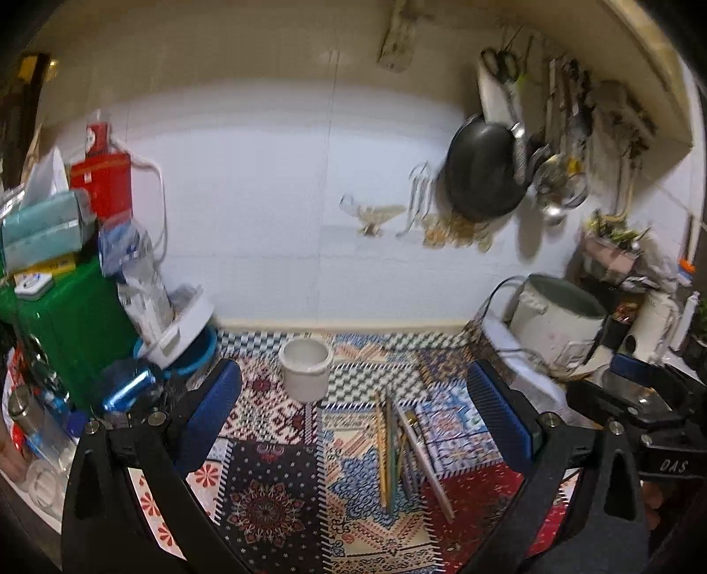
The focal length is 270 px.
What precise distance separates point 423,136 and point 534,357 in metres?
0.55

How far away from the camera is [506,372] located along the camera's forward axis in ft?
1.67

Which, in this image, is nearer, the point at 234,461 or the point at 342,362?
the point at 234,461

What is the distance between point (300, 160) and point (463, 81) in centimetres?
38.2

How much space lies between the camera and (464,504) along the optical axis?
27.7 cm

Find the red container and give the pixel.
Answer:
(100,183)

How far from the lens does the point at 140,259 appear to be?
1.147 feet

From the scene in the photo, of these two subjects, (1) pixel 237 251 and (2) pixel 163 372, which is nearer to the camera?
(2) pixel 163 372

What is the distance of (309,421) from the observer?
413mm

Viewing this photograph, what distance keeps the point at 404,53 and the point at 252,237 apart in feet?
1.53

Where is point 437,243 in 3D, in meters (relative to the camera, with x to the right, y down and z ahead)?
(0.182, -0.091, 0.573)

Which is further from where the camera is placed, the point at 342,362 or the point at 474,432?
the point at 342,362

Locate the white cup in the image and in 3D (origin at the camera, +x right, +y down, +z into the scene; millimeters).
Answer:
(305, 369), at (-77, 133, 409)

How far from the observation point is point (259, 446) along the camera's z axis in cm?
35.2

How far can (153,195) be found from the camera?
0.42 m

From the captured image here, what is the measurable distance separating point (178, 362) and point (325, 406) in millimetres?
288

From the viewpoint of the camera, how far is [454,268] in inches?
23.97

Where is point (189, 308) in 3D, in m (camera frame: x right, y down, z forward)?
(-0.271, 0.040, 0.389)

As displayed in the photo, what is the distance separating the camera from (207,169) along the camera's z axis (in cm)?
42.7
